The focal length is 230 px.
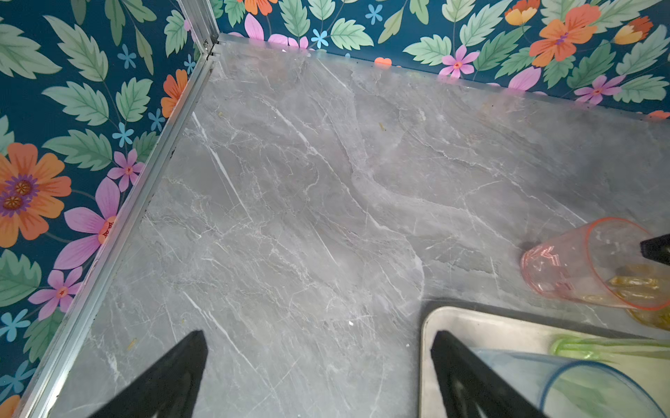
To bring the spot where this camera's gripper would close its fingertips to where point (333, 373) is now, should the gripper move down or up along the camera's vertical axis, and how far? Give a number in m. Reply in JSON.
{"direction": "down", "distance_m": 0.121}

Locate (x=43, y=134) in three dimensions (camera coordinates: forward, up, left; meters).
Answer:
(0.263, 0.082, 0.314)

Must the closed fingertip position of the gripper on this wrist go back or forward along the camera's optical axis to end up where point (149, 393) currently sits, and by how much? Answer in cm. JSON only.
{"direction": "back", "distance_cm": 2.9}

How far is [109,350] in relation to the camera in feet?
0.875

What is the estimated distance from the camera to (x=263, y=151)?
360 millimetres

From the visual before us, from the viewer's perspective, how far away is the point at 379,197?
0.340 m

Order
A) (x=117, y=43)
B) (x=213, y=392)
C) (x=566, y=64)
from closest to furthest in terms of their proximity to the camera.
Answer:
(x=213, y=392) < (x=117, y=43) < (x=566, y=64)

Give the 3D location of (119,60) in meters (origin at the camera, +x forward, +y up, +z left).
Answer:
(0.331, 0.201, 0.284)

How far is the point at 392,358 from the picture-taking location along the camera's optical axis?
272 mm

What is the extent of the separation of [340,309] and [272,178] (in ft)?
0.639

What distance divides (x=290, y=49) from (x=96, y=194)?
384mm

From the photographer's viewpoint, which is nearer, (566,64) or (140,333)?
(140,333)

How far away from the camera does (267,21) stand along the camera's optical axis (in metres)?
0.432

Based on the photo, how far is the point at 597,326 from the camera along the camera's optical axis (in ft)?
0.954

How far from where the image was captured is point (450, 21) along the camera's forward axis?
37.4 centimetres

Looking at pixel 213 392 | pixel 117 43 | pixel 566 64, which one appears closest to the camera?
pixel 213 392

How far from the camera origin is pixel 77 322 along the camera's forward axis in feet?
0.966

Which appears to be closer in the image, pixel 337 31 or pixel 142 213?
pixel 142 213

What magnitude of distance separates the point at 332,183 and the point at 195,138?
0.726ft

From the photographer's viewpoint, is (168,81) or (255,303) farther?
(168,81)

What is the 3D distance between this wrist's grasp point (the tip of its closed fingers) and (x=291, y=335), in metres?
0.206

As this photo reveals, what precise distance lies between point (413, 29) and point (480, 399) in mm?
482

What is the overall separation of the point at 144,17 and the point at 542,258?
0.633m

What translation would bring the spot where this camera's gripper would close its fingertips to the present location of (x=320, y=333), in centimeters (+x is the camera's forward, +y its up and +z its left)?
(18.5, -8.5, 0.1)

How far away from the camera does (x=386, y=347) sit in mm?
276

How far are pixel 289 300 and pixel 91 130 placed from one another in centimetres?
33.7

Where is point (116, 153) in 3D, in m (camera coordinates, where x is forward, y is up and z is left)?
(0.351, 0.082, 0.307)
